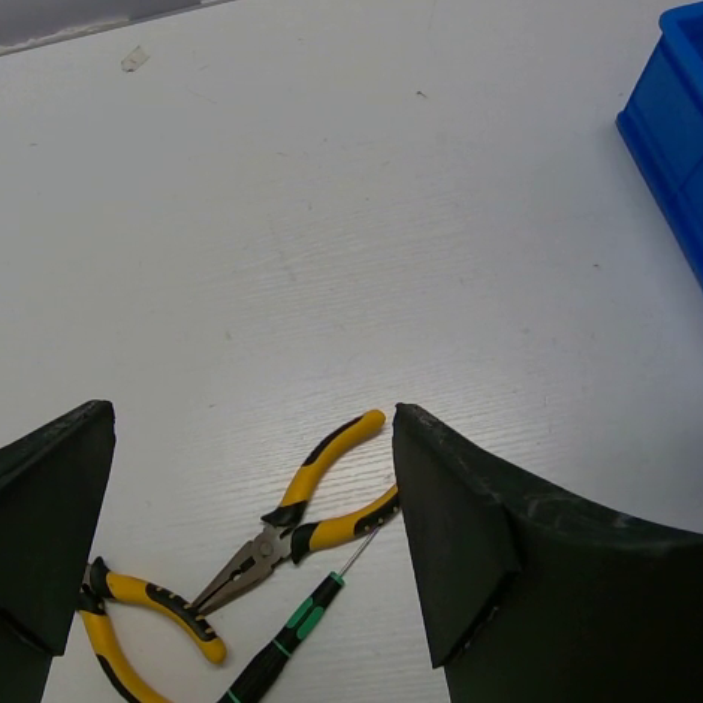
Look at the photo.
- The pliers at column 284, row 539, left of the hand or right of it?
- Right.
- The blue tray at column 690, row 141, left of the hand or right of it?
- Right.
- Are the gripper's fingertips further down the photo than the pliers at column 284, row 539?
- No.
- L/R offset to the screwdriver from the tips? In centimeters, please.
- Right 0.4 centimeters.
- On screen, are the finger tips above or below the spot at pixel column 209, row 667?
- Above.
